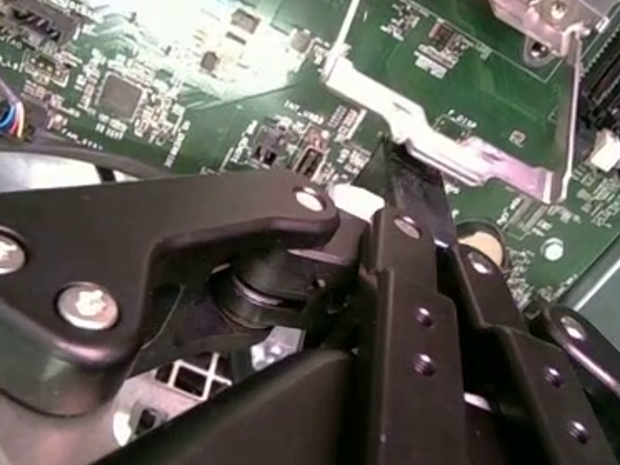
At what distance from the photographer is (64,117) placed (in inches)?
8.16

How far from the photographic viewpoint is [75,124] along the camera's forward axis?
208 millimetres

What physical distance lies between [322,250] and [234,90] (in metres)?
0.095

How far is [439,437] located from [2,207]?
0.188 feet

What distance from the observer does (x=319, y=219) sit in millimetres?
114

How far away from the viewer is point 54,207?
0.084 m

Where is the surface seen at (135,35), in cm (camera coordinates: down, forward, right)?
(-5.7, 19.2, -5.0)

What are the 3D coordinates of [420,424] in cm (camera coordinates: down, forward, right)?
(2.1, 7.3, 1.2)

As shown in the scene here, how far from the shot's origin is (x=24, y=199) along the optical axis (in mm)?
83

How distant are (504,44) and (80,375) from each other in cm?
15.7

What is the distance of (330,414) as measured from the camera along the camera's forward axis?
7.9 cm

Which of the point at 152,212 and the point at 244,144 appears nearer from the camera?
the point at 152,212

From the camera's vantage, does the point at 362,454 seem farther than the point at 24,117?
No

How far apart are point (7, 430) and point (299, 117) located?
14.7cm

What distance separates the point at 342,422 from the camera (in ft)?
0.256

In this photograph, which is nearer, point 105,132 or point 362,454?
point 362,454

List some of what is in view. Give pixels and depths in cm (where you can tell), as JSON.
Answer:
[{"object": "bent silver plate", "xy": [402, 119]}, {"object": "silver cpu cover", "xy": [524, 10], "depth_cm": 17.6}]

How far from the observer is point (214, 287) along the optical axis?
0.114 meters
